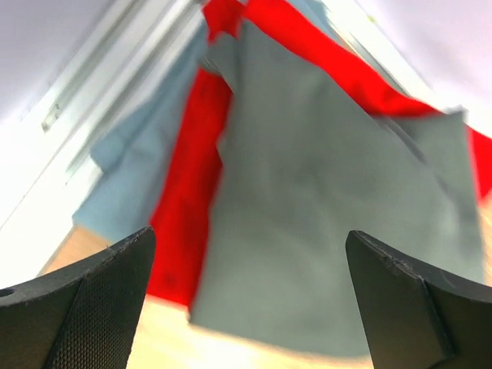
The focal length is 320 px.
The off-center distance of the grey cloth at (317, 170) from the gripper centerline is 3.4 cm to the right.
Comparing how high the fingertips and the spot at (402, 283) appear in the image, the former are higher.
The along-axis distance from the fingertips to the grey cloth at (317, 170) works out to 4.0 cm.
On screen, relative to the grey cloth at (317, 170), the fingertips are lower.
